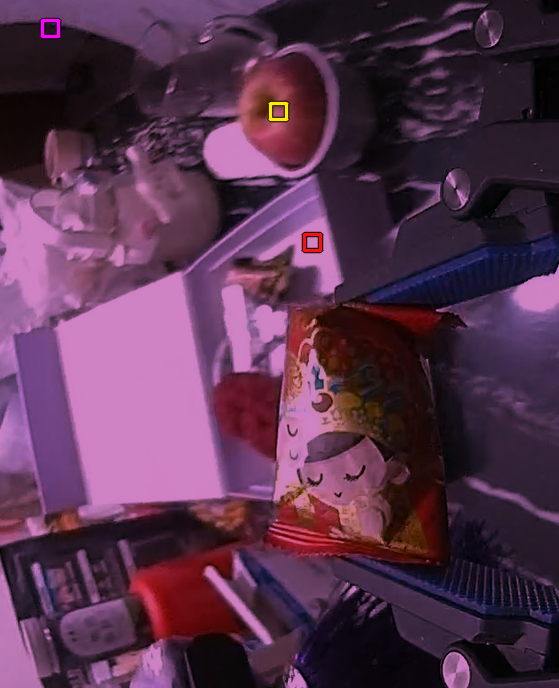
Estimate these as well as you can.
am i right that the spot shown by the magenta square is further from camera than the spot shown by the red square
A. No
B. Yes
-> B
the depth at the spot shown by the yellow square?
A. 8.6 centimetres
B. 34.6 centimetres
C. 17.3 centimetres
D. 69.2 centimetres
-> B
